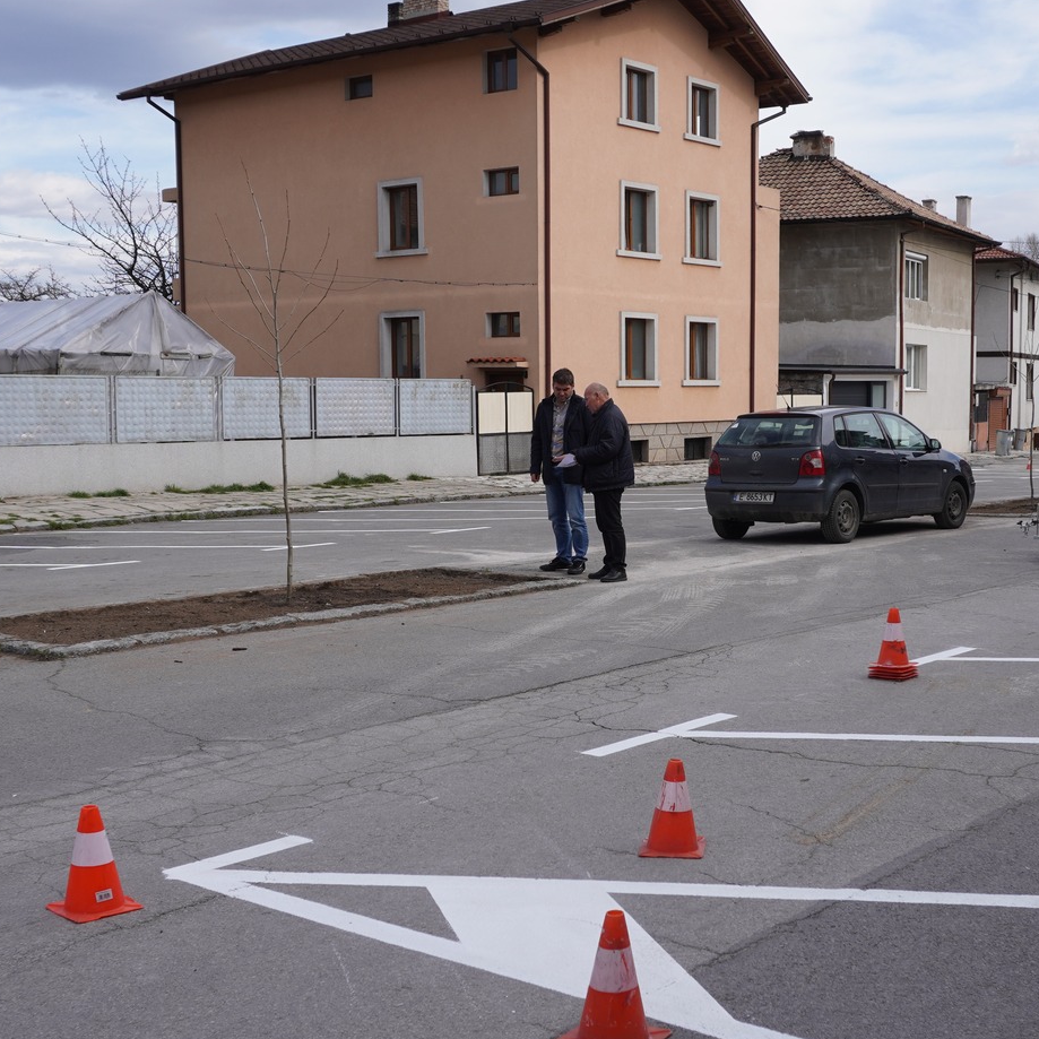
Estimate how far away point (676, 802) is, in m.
5.734
